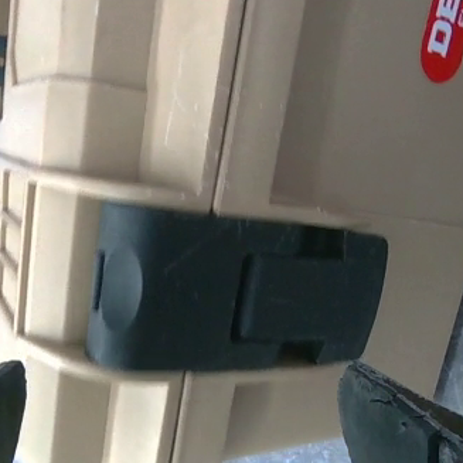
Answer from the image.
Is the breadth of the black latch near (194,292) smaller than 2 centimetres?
No.
